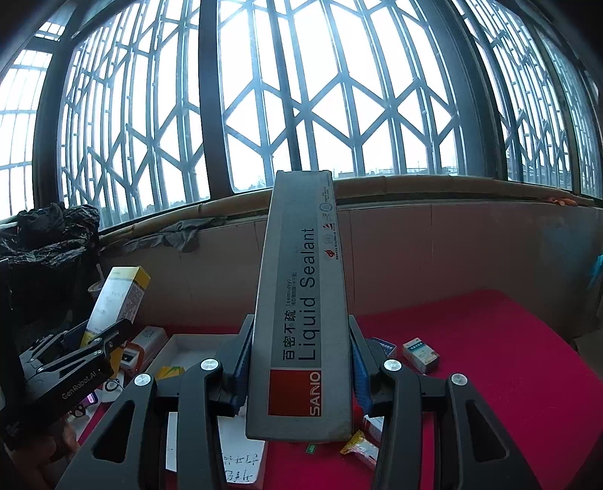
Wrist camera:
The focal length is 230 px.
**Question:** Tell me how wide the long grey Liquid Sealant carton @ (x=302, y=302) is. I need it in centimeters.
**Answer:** Probably around 4.2 cm.

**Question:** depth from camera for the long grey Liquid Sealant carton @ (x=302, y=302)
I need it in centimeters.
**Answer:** It's about 10.6 cm away.

